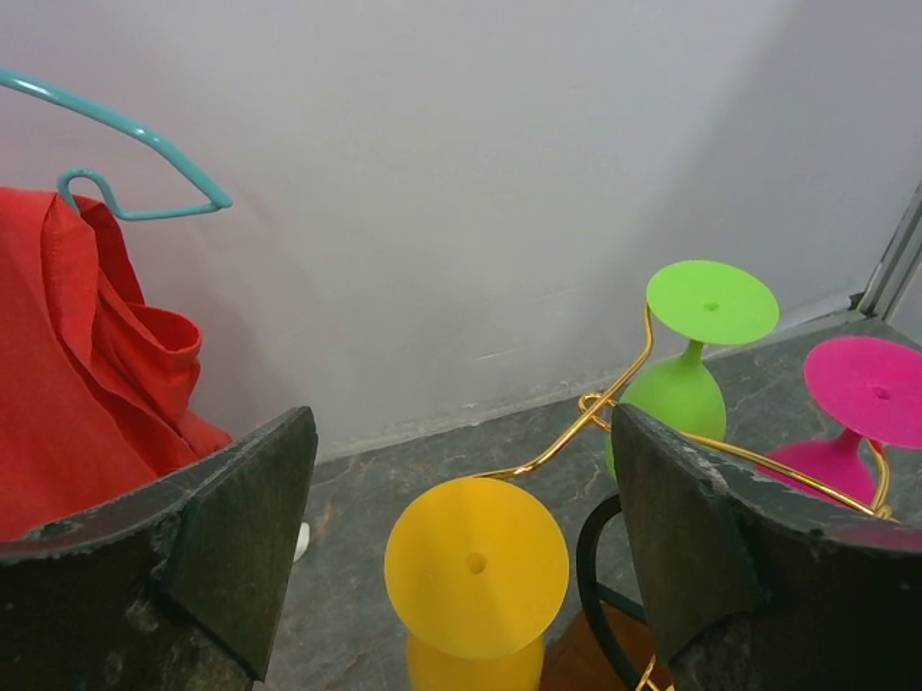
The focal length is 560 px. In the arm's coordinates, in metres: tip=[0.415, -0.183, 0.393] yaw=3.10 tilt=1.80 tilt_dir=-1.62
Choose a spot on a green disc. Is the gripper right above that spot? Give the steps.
Green disc: at (715, 303)
Going straight down, the gripper lands at: (475, 628)
Error right in the image ≈ 0.148 m
Error up in the image ≈ 0.174 m
Image right, in the arm's axes = (cos(yaw), sin(yaw)) = (cos(3.10), sin(3.10)) = (-0.999, 0.042)
Image up, in the arm's axes = (-sin(yaw), cos(yaw)) = (-0.042, -0.999)
Move = error right * image right + error up * image up = 0.148 * (-0.999, 0.042) + 0.174 * (-0.042, -0.999) = (-0.155, -0.168) m
Target = tip + move = (0.415, -0.183) + (-0.155, -0.168) = (0.260, -0.351) m
Length of the move = sqrt((-0.155)^2 + (-0.168)^2) = 0.229 m
Lined up (within 0.02 m)? 0.229 >= 0.02, so no
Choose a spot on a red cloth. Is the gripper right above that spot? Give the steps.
Red cloth: at (97, 363)
Going straight down, the gripper lands at: (475, 628)
Error right in the image ≈ -0.208 m
Error up in the image ≈ 0.134 m
Image right, in the arm's axes = (cos(yaw), sin(yaw)) = (cos(3.10), sin(3.10)) = (-0.999, 0.042)
Image up, in the arm's axes = (-sin(yaw), cos(yaw)) = (-0.042, -0.999)
Move = error right * image right + error up * image up = -0.208 * (-0.999, 0.042) + 0.134 * (-0.042, -0.999) = (0.202, -0.143) m
Target = tip + move = (0.415, -0.183) + (0.202, -0.143) = (0.617, -0.326) m
Length of the move = sqrt(0.202^2 + (-0.143)^2) = 0.247 m
Lined up (within 0.02 m)? 0.247 >= 0.02, so no
